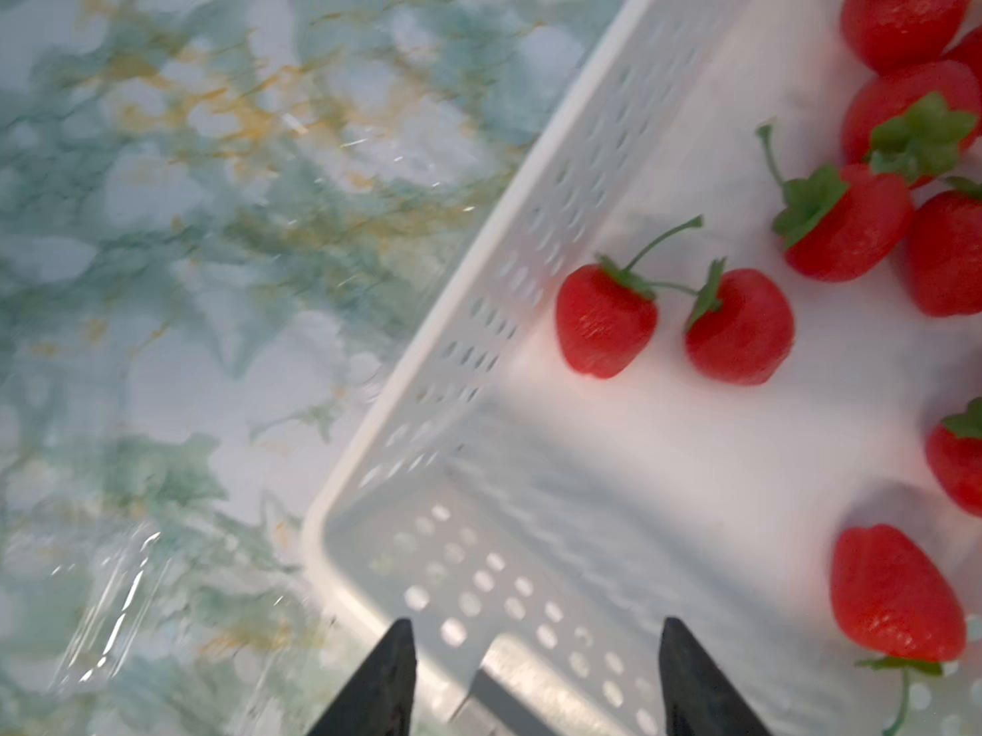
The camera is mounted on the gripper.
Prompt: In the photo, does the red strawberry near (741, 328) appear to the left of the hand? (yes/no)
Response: No

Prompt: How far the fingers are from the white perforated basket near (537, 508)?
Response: About 10.6 centimeters.

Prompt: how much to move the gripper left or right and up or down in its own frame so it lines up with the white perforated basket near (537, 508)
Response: You'd move 0.5 centimeters to the right and 4.6 centimeters down.

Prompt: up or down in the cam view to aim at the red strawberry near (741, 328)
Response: In the picture, up.

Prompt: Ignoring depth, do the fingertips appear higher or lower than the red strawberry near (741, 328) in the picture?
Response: The fingertips are lower in the picture.

